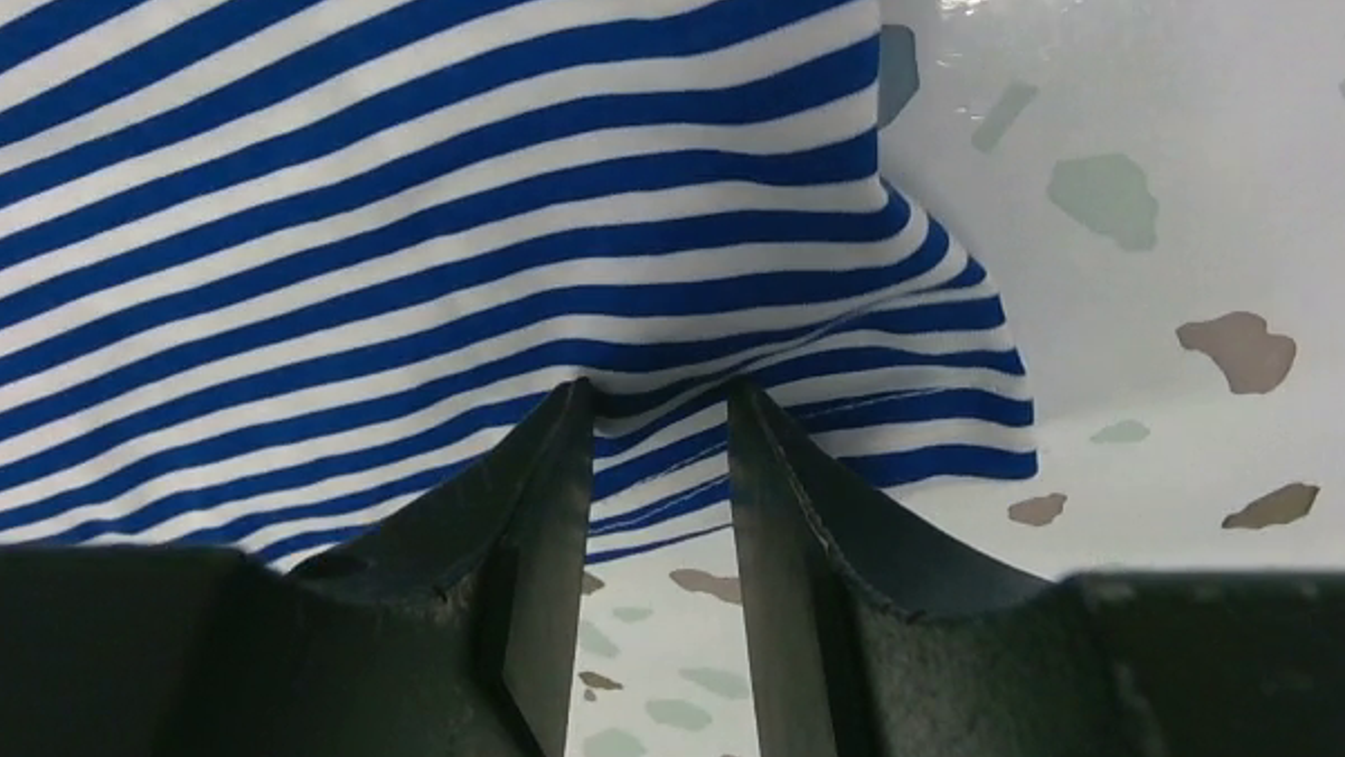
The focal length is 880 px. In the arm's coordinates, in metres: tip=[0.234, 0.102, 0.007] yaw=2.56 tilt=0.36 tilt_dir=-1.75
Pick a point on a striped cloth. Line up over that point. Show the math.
Striped cloth: pixel (392, 92)
Spot straight below the gripper: (658, 404)
Offset right in the image ~ -0.037 m
Offset up in the image ~ 0.053 m
Image right, in the arm's axes = (cos(yaw), sin(yaw)) = (cos(2.56), sin(2.56)) = (-0.836, 0.549)
Image up, in the arm's axes = (-sin(yaw), cos(yaw)) = (-0.549, -0.836)
Move = offset right * image right + offset up * image up = -0.037 * (-0.836, 0.549) + 0.053 * (-0.549, -0.836) = (0.002, -0.065) m
New position = tip + move = (0.234, 0.102) + (0.002, -0.065) = (0.236, 0.037) m
Distance to move = sqrt(0.002**2 + (-0.065)**2) = 0.065 m
Lined up to begin with (within 0.02 m)? 0.065 >= 0.02, so no
